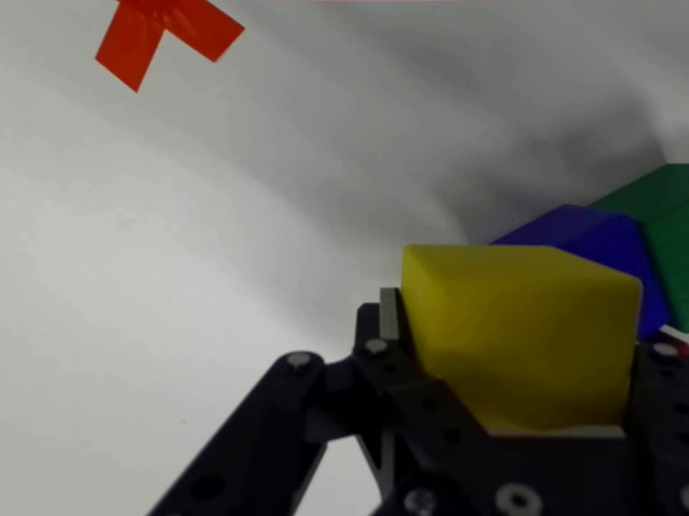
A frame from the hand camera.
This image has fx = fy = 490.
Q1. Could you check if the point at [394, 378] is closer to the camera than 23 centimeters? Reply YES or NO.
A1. YES

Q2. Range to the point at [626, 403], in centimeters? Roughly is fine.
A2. 12 centimeters

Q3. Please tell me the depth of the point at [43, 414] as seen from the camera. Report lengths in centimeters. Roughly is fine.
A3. 22 centimeters

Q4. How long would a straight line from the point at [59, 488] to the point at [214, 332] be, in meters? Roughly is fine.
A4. 0.10 meters

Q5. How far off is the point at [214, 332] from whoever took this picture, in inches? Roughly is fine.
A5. 9 inches

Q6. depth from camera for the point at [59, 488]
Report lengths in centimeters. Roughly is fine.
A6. 23 centimeters

